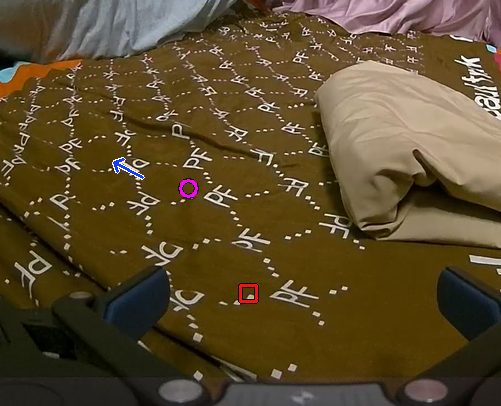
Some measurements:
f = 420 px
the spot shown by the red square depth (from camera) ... 26 cm
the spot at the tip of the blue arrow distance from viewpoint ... 42 cm
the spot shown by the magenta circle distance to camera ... 39 cm
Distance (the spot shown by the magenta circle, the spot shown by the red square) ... 16 cm
